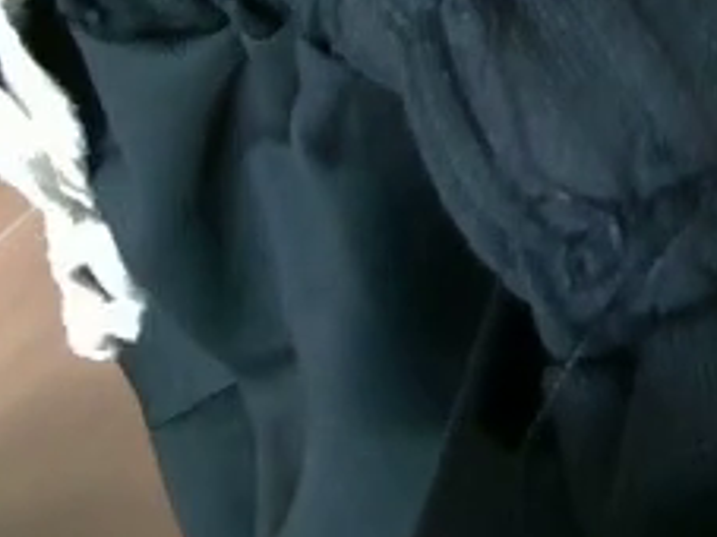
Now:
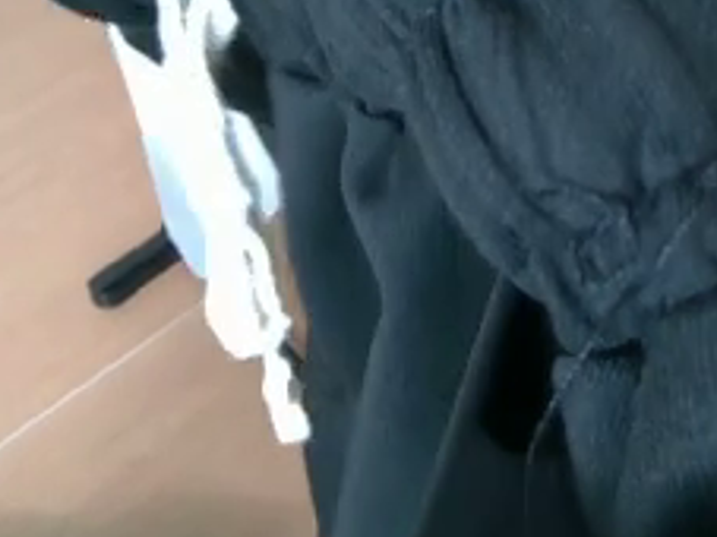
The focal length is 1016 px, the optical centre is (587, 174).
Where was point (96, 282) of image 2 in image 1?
out of view
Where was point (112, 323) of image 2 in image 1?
out of view
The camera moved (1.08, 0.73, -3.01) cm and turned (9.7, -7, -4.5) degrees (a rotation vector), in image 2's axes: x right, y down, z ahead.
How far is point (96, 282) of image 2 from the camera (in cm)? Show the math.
Same point in image 1: out of view, so can't triangulate
Depth ≈ 123.0 cm
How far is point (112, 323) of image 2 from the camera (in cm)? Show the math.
Same point in image 1: out of view, so can't triangulate
Depth ≈ 121.6 cm
